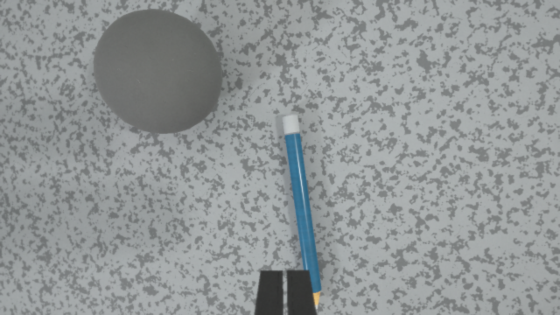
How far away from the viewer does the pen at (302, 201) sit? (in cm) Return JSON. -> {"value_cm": 18.9}
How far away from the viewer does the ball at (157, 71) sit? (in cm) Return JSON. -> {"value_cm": 14.3}
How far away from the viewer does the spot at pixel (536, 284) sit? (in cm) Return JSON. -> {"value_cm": 17.9}
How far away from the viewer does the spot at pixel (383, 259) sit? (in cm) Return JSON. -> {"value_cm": 19.2}
